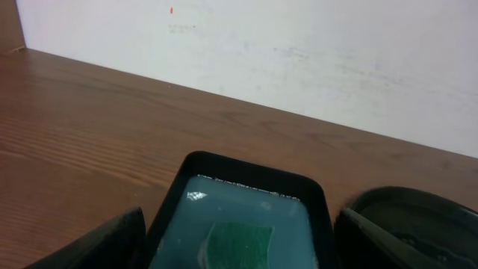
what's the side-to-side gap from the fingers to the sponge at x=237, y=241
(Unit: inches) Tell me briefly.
From here, 0.1 inches to the left.
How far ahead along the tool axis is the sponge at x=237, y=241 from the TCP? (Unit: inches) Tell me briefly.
Around 4.6 inches forward.
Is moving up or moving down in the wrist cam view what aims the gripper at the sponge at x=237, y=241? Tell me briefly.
Go down to aim at the sponge at x=237, y=241.
